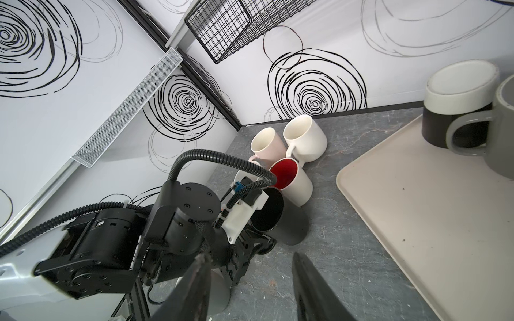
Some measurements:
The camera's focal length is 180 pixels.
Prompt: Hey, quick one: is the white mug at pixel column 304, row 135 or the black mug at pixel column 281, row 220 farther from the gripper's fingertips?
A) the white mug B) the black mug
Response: A

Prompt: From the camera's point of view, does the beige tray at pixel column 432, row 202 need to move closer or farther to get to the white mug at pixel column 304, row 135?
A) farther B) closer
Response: A

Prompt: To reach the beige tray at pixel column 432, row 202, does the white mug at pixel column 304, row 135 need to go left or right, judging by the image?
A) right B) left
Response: A

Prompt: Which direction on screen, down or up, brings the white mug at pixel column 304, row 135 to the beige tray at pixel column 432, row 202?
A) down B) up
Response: A

